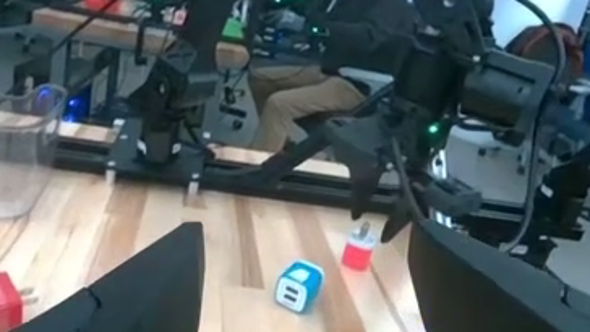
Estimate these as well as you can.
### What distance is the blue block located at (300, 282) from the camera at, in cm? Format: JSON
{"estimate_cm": 48.7}

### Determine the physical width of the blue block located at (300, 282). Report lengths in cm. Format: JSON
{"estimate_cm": 4.0}

